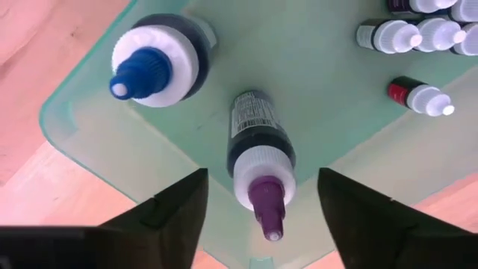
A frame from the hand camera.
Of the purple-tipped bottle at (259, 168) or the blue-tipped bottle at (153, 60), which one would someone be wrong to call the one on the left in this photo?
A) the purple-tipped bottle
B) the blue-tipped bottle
A) the purple-tipped bottle

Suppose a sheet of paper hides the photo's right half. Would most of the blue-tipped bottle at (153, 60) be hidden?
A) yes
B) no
B) no

